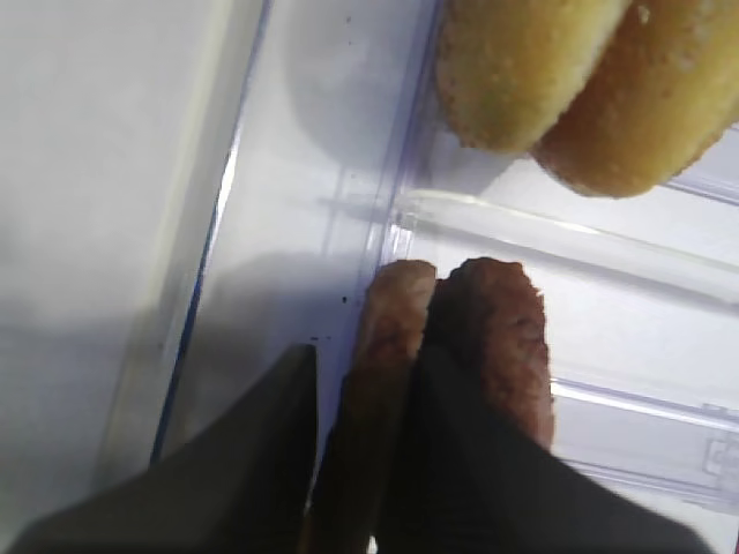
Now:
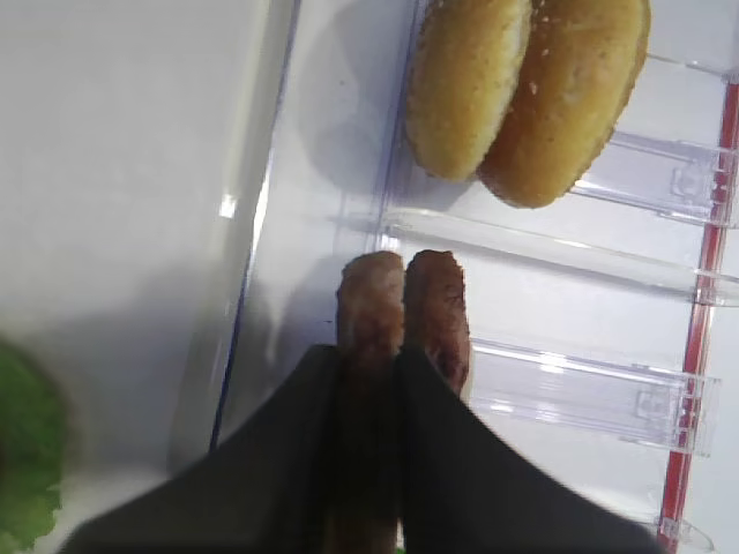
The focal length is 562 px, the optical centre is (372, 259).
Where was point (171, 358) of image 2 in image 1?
[99, 380]
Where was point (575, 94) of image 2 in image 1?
[715, 21]
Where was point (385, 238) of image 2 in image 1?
[394, 229]
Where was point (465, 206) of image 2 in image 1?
[504, 192]
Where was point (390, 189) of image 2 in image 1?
[406, 165]
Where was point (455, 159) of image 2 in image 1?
[514, 120]
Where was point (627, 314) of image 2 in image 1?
[701, 341]
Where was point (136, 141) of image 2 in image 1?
[60, 82]
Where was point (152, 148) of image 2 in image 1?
[82, 92]
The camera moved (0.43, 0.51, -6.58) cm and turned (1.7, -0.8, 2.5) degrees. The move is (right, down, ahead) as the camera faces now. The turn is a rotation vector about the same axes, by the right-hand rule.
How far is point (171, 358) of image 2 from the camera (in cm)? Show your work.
Same point in image 1: (99, 380)
Lens distortion: small
Corrected for the turn = (99, 380) rotated by (-1.7, 0.8, -2.5) degrees = (113, 408)
Parallax in x = 113 - 171 = -58 px
Pixels from centre = 113 - 372 = -259 px
Depth = (focal length × move right - pixels from centre × move ahead) / parallax = (562 × 0.43 - (-259) × (-6.58)) / (-58) = (241.66 - 1704.22) / (-58) = -1462.56 / (-58) = 25.2 cm
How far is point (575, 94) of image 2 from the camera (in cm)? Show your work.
Same point in image 1: (715, 21)
Lens distortion: small
Corrected for the turn = (715, 21) rotated by (-1.7, 0.8, -2.5) degrees = (711, 24)
Parallax in x = 711 - 575 = 136 px
Pixels from centre = 711 - 372 = 339 px
Depth = (focal length × move right - pixels from centre × move ahead) / parallax = (562 × 0.43 - 339 × (-6.58)) / 136 = (241.66 - (-2230.62)) / 136 = 2472.28 / 136 = 18.2 cm
